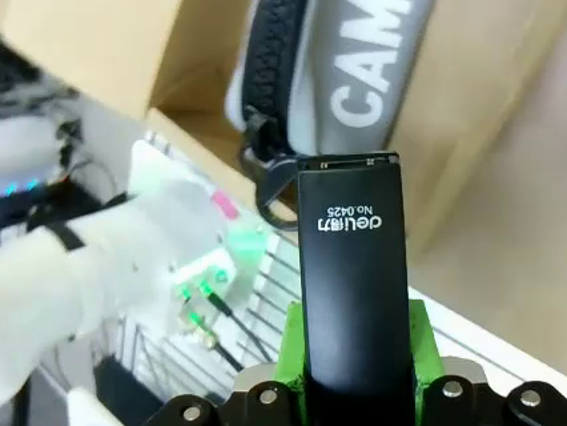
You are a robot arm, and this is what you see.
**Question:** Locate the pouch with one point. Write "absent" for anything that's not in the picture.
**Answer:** x=382, y=19

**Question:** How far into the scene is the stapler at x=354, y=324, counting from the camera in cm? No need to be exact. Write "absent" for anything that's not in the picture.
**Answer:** 11 cm

